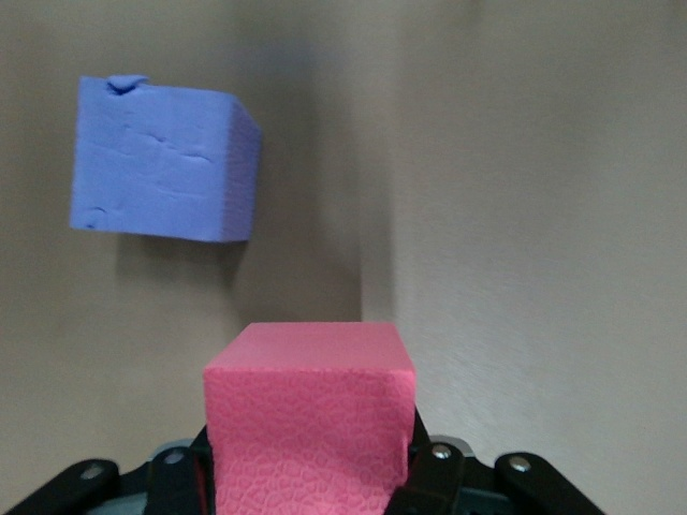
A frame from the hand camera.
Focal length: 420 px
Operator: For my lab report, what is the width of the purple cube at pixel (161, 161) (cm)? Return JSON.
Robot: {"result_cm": 7.6}
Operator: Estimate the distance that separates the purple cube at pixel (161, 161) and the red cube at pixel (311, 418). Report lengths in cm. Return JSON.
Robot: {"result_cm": 11.5}
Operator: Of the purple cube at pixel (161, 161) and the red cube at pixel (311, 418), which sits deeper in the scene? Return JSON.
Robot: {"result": "purple cube"}
